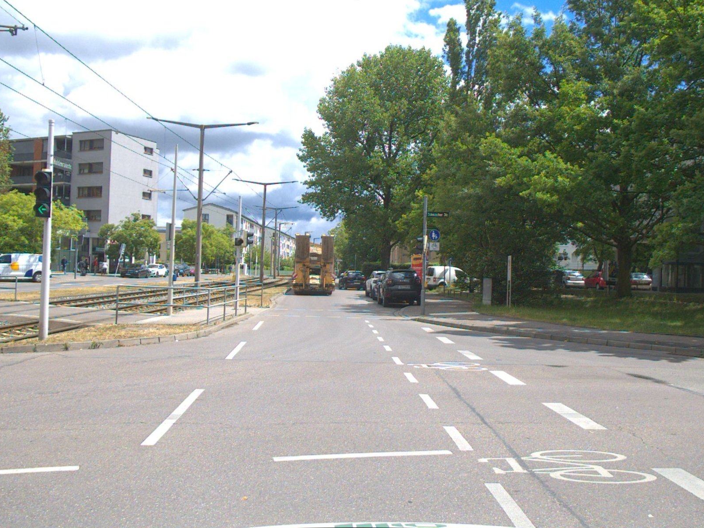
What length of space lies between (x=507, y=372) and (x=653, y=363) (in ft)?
11.3

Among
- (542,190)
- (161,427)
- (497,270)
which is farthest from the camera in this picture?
(497,270)

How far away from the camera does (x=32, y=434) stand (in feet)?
21.7

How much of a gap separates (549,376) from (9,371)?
8064 mm

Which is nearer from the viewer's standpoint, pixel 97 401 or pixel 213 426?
pixel 213 426

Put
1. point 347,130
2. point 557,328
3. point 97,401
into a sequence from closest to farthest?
point 97,401 → point 557,328 → point 347,130

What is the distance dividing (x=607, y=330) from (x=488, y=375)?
949cm

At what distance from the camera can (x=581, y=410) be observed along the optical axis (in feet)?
26.5

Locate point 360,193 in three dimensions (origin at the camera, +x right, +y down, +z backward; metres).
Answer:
(0.87, -6.77, -71.57)

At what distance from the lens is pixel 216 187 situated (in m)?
42.6

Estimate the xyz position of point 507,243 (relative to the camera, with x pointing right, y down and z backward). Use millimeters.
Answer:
(6168, -767, -28105)

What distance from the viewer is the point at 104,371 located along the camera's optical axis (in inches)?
416

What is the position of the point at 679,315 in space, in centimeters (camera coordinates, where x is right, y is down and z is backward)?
(1065, 159, -2312)

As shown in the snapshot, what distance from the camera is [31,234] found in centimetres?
5347

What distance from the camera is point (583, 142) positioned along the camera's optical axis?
30.3m

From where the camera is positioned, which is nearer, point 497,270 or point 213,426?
point 213,426

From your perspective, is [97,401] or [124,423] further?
[97,401]

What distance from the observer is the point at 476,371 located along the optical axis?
11.4 m

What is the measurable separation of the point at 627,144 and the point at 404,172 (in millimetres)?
40565

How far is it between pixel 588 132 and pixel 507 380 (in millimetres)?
16678

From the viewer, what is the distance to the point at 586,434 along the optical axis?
6.80m

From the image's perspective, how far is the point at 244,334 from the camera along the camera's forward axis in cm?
1700

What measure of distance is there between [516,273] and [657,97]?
8.67 m
